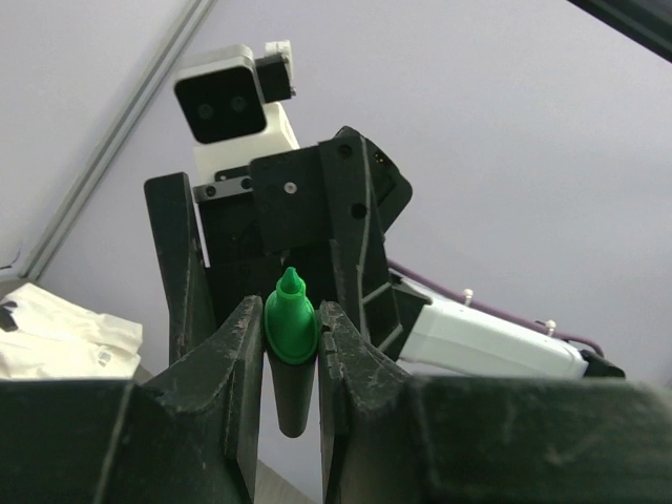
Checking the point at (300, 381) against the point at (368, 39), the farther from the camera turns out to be the point at (368, 39).
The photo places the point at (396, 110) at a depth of 30.8 in.
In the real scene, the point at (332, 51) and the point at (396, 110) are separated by 5.9 in, point to point.
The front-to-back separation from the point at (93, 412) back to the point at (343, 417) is 1.1 in.
